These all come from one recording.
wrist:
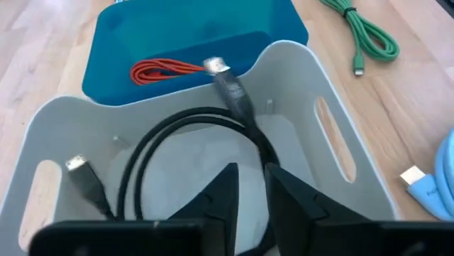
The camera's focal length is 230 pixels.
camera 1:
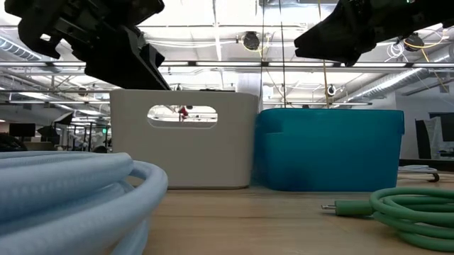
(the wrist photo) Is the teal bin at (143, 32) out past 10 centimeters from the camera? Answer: Yes.
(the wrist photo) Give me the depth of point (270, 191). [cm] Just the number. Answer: 9.4
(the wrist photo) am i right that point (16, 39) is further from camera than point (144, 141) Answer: Yes.
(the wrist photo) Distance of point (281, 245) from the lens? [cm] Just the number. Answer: 8.3
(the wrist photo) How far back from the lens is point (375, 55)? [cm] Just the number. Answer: 23.7
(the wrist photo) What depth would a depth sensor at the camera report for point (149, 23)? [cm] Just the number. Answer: 25.2
